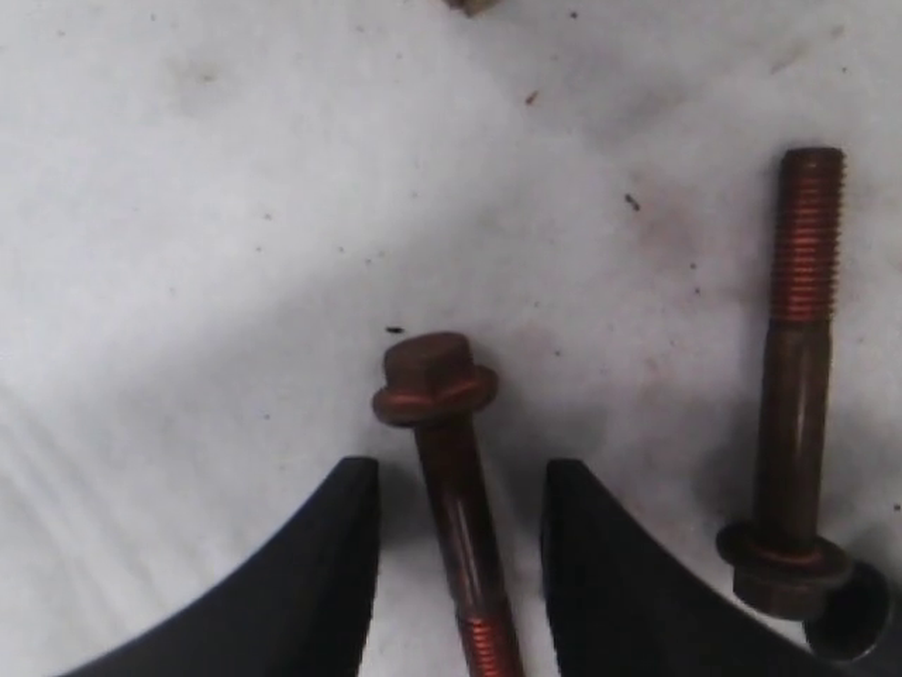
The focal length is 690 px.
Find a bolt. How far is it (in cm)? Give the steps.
Position in the image: (787, 571)
Edges: (777, 215), (786, 618)
Size in pixels = sqrt((786 - 777)^2 + (618 - 215)^2) = 403 px
Real size ≈ 6.4 cm
Distance from the camera = focal length * real size / size in pixels = 690 * 6.4 / 403 = 11.0 cm
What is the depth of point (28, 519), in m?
0.125
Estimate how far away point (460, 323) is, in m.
0.118
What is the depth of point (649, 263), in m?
0.117
